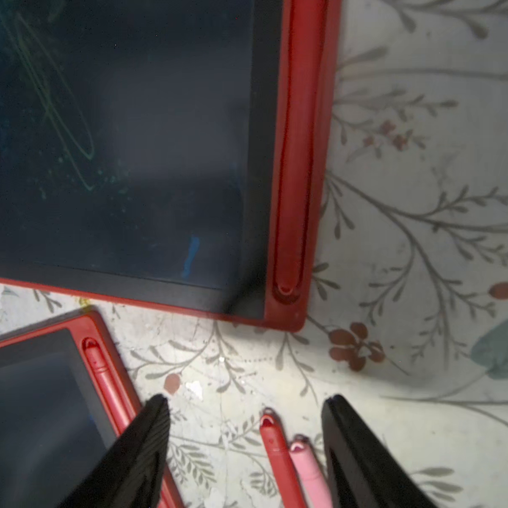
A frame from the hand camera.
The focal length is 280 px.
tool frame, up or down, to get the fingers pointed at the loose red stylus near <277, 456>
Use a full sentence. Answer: For pointing at the loose red stylus near <277, 456>, the required vertical shift in the gripper's own frame is down.
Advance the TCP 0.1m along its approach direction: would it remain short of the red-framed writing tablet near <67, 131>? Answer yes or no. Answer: no
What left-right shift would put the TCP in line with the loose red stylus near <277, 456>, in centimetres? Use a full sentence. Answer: Seen from the wrist camera, the loose red stylus near <277, 456> is offset from the fingertips by 1.0cm right.
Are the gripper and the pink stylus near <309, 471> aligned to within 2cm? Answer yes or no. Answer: no
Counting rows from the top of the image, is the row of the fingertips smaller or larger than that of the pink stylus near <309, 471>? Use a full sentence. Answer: The row number is smaller for the fingertips.
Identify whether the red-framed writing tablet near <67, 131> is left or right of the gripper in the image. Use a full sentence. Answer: To grasp the red-framed writing tablet near <67, 131>, the jaws have to slide left.
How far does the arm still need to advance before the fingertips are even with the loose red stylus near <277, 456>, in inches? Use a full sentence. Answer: Along the tool axis, the loose red stylus near <277, 456> sits beyond the tool tip by 0.3in.
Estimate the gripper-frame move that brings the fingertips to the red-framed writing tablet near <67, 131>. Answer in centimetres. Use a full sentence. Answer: In the end effector's own frame, reaching the red-framed writing tablet near <67, 131> takes a move of 7.2cm left, 7.7cm up and 5.4cm forward.
